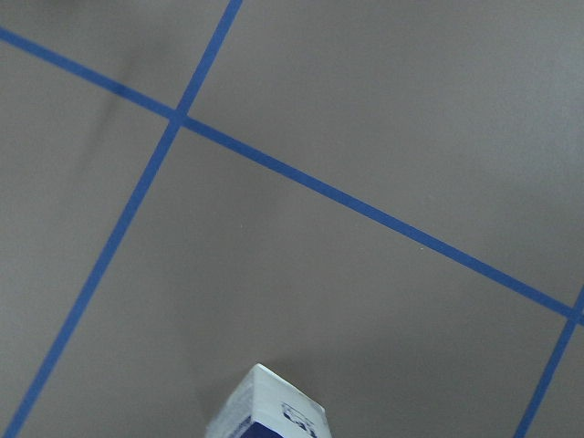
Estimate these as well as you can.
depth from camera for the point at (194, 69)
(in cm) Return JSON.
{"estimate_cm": 36.9}

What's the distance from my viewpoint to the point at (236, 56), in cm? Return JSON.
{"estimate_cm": 37.1}

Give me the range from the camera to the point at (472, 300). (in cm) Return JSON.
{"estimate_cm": 38.5}

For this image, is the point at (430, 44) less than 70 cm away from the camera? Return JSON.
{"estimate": true}

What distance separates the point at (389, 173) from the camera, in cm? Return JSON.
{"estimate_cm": 38.1}

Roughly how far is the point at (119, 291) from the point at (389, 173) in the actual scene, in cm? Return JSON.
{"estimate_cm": 25.6}

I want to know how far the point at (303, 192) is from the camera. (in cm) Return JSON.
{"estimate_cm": 37.5}

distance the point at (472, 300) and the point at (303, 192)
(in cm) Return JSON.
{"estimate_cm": 18.2}

